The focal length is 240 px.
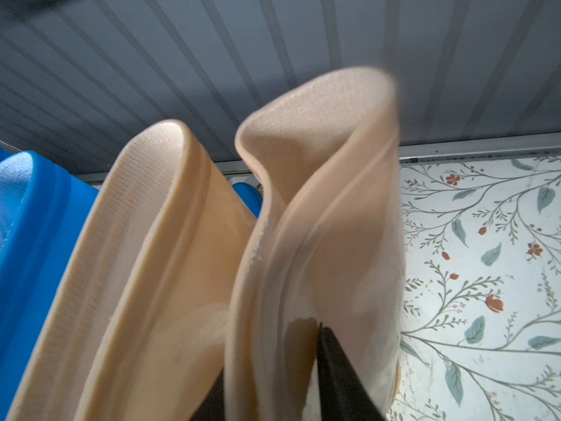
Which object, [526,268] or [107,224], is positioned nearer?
[107,224]

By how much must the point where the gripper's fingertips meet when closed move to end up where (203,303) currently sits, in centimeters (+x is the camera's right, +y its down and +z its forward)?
(-4.1, -0.8, 1.7)

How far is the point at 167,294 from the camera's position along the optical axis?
9.4cm

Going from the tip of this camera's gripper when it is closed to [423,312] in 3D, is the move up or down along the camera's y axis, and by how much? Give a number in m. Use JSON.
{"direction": "down", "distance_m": 0.062}

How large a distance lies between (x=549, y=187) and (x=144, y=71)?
0.52m

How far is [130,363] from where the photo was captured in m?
0.08

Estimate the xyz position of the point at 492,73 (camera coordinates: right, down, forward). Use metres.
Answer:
(0.232, -0.139, 0.245)

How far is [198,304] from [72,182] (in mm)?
116

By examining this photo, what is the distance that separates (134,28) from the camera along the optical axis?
26.4cm

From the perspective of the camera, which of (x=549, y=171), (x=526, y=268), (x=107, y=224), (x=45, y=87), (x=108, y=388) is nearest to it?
(x=108, y=388)

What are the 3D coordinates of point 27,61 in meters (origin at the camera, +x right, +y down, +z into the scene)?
(-0.343, -0.188, 0.331)

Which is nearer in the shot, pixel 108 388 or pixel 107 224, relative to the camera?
pixel 108 388

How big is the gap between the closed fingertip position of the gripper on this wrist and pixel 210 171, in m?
0.08

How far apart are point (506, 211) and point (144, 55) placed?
47.7 cm

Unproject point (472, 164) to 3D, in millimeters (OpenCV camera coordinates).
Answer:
(258, -57, 305)

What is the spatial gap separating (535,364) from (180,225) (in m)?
0.35

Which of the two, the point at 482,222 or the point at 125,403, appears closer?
the point at 125,403

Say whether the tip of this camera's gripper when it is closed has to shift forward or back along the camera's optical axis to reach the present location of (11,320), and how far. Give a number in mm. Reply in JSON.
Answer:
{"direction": "forward", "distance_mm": 21}

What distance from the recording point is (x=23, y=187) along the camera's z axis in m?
0.15

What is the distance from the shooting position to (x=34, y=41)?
300 millimetres

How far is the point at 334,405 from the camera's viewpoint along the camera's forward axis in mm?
65

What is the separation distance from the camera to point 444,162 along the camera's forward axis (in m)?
0.33

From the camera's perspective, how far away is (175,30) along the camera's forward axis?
0.849 ft

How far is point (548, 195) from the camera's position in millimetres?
266

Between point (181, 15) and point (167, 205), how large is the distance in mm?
247

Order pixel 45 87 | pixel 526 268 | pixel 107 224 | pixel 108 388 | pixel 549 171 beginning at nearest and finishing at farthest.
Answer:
pixel 108 388
pixel 107 224
pixel 526 268
pixel 549 171
pixel 45 87

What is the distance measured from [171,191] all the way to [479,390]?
13.06 inches
